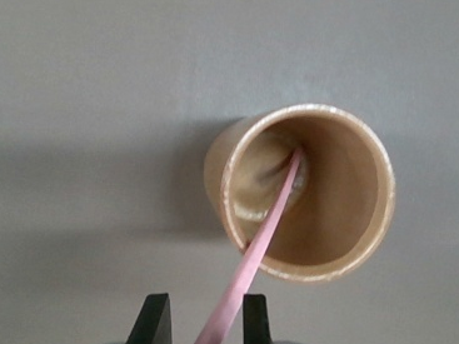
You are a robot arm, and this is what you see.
Which side of the frame, left or right, holds the orange-brown cup? -> right
Turning the image 90 degrees clockwise, in which half would the orange-brown cup land, bottom or top? -> bottom
